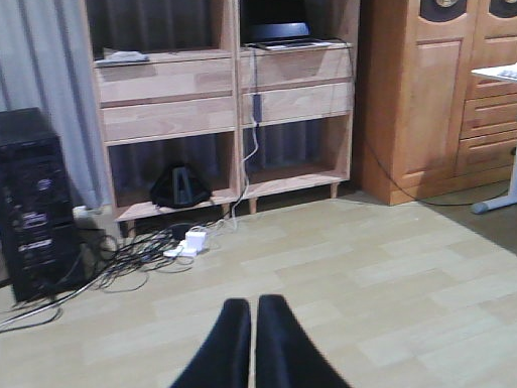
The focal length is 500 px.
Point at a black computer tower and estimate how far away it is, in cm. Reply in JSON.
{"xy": [17, 142], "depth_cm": 160.1}
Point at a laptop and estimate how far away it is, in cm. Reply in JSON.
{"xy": [277, 18], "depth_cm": 228.0}
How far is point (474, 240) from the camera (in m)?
2.112
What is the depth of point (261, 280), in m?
1.883
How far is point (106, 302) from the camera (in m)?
1.778
